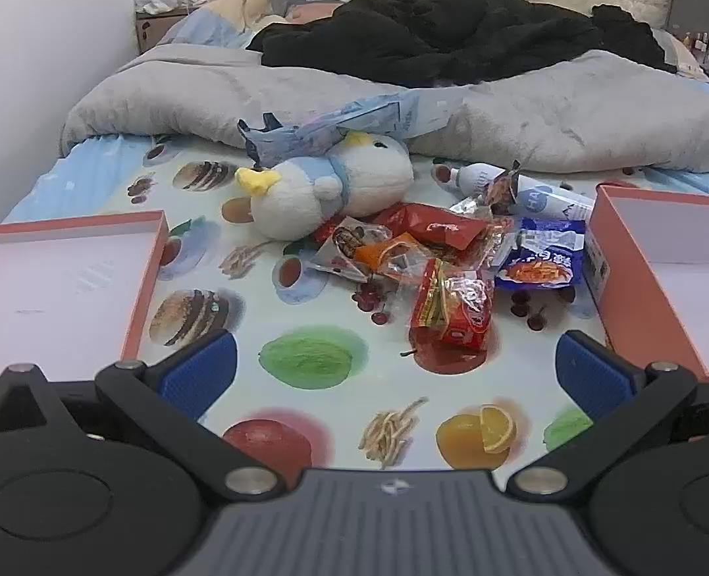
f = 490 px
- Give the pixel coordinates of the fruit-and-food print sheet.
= (320, 353)
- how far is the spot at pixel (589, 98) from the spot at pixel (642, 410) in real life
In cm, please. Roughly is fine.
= 93
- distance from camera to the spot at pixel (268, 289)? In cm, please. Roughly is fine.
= 57
